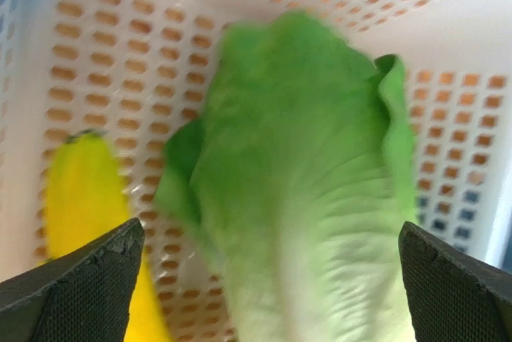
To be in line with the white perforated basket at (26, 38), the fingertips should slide 4.0 in left.
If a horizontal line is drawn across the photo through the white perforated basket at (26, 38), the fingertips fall below it.
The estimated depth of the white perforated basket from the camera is 7.0 in.
